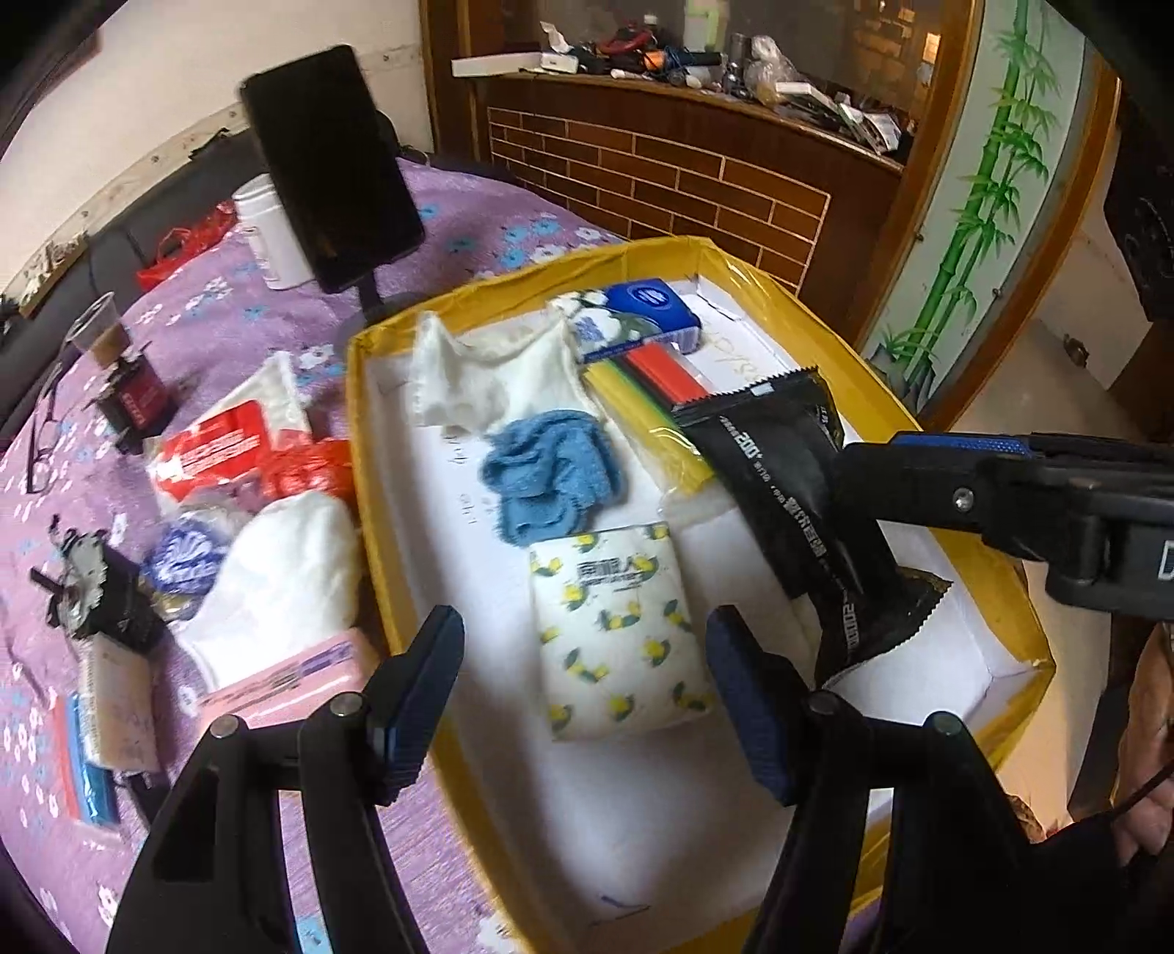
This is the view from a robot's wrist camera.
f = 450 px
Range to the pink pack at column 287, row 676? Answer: 108mm
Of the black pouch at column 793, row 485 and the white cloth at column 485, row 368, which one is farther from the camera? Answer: The white cloth
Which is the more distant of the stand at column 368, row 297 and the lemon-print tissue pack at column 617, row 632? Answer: The stand
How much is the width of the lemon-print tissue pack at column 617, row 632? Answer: 51mm
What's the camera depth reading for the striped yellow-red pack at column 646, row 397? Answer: 201mm
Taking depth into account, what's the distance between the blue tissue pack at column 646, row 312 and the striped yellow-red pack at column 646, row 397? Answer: 58mm
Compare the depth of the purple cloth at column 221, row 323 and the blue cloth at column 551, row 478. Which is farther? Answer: The purple cloth
